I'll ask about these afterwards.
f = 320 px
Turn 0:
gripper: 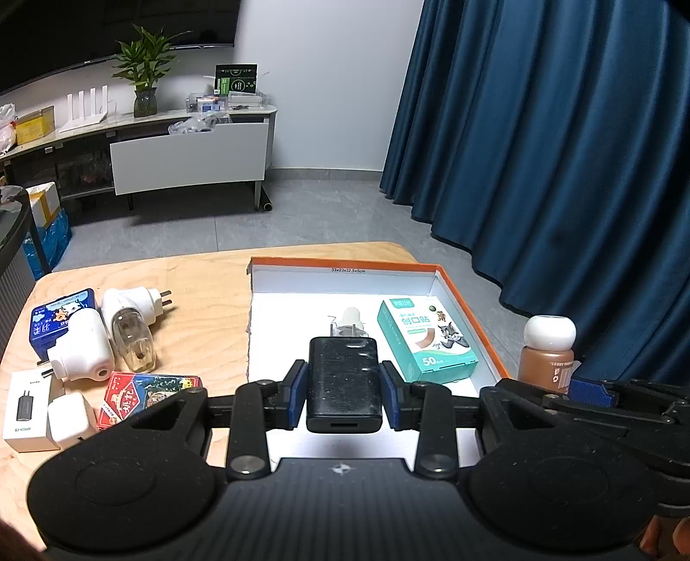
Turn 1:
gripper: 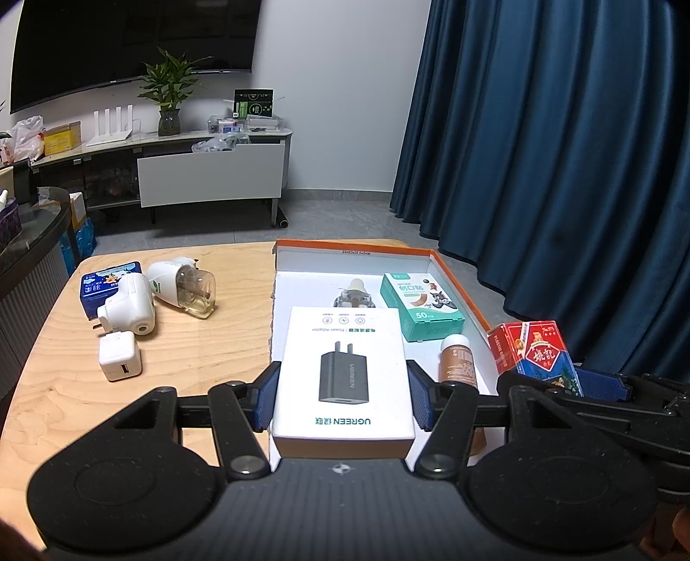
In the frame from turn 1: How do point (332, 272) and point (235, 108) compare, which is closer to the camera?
point (332, 272)
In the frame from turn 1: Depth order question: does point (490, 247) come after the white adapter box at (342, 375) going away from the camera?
yes
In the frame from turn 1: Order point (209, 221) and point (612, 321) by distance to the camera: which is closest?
point (612, 321)
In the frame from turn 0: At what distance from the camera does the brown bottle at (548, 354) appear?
15.1 centimetres
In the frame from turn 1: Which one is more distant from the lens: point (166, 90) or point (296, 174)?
point (296, 174)
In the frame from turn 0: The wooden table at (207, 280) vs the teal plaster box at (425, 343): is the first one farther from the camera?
yes
